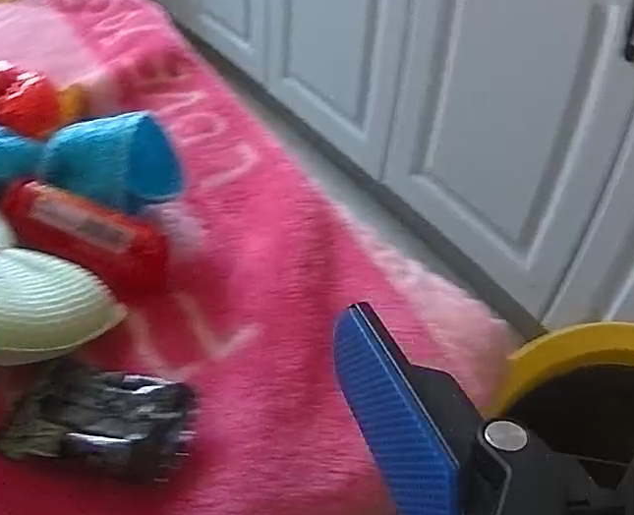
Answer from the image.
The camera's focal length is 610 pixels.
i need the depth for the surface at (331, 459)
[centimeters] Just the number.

24.1

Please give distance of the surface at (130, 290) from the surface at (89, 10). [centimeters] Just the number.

36.7

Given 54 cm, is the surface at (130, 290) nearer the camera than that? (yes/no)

Yes

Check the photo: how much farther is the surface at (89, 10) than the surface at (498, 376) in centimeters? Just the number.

22.7

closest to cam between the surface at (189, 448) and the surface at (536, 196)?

surface at (189, 448)

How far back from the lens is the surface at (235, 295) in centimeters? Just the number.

29.3

